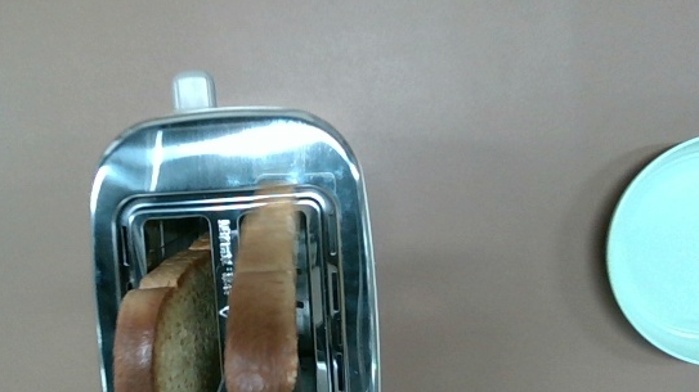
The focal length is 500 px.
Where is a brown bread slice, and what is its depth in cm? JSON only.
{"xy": [267, 307], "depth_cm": 13.9}
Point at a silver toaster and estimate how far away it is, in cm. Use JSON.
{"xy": [138, 178], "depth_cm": 26.2}
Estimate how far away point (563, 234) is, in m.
0.44
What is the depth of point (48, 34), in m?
0.44
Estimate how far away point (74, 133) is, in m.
0.45
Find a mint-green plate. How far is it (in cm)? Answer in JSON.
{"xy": [664, 255], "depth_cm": 42.8}
